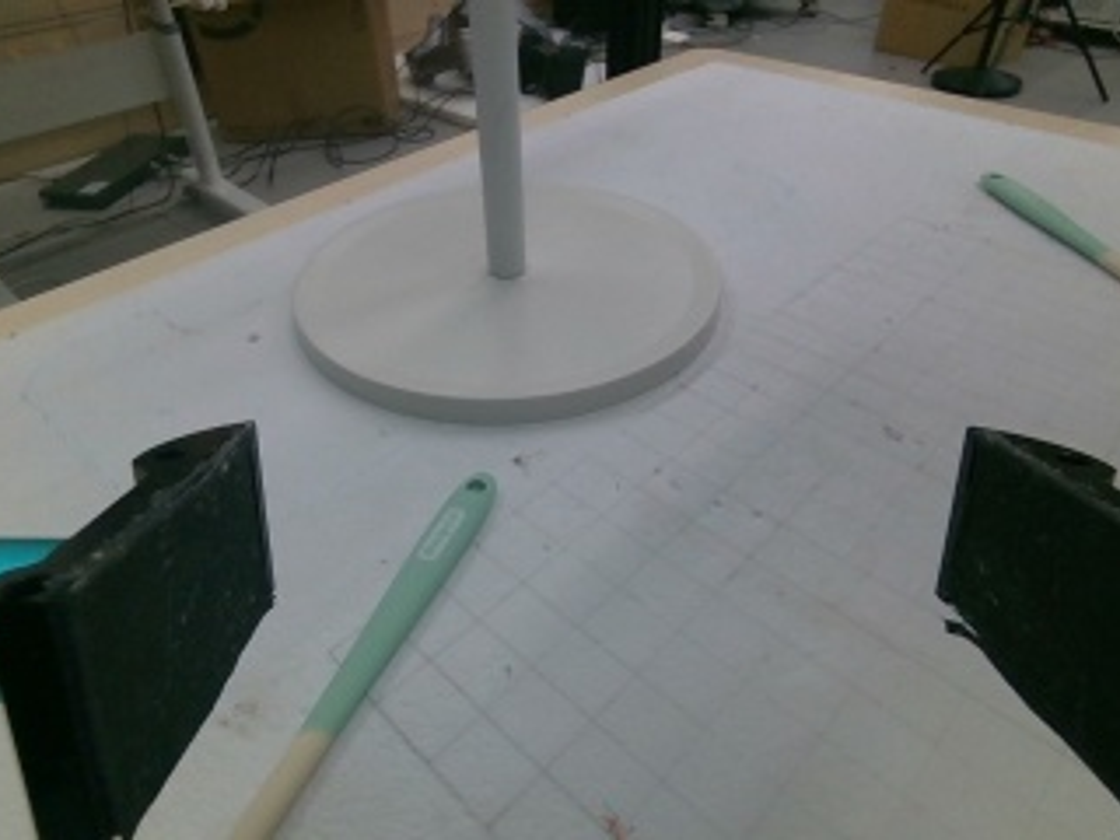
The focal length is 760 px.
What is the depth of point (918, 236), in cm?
41.7
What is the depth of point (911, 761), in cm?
19.9
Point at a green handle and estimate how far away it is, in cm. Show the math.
Location: (453, 530)
Edge pixels: (317, 728), (489, 477)
Size in pixels = √((489 − 317)² + (728 − 477)²) = 304 px
Actual size ≈ 10.1 cm
Depth = focal length × actual size / size in pixels = 760 × 10.1 / 304 = 25.2 cm
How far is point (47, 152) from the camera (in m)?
2.055
